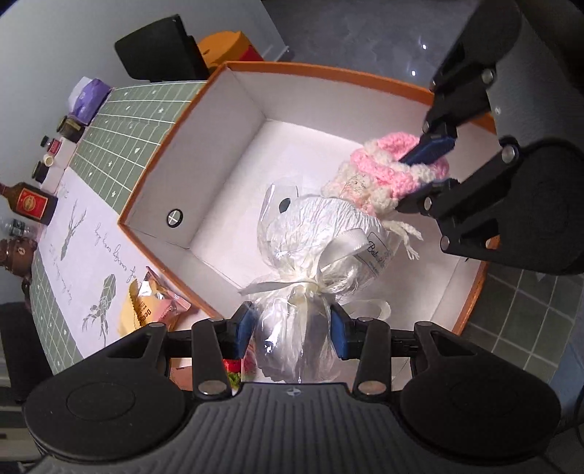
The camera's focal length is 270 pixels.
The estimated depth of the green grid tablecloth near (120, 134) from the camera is 50.7 cm.
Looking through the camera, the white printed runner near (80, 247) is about 45.9 cm away.
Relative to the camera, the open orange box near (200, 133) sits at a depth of 26.5 cm.
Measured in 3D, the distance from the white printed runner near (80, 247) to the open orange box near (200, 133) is 42.9 cm.
